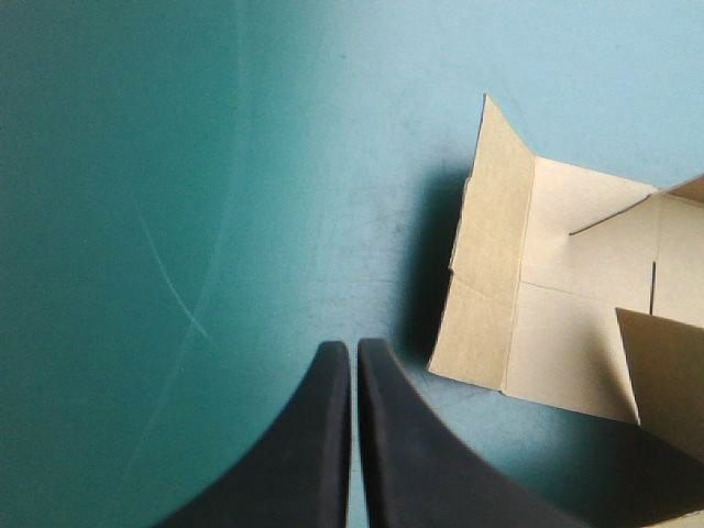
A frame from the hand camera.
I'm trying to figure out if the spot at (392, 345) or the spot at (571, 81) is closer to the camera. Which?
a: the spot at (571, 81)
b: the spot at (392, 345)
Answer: b
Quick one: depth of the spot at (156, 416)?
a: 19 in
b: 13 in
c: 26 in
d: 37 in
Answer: b
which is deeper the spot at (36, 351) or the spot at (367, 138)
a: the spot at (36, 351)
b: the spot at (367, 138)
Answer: b
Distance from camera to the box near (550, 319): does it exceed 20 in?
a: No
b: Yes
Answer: a
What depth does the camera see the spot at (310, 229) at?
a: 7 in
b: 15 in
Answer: b
